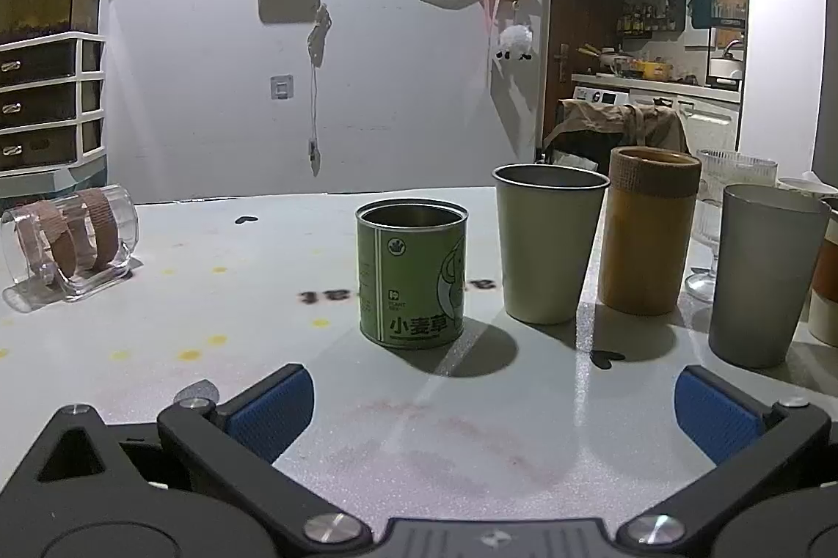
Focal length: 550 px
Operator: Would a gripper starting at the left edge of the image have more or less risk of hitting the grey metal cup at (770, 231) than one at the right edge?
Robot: less
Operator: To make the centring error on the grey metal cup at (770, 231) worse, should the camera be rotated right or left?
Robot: left
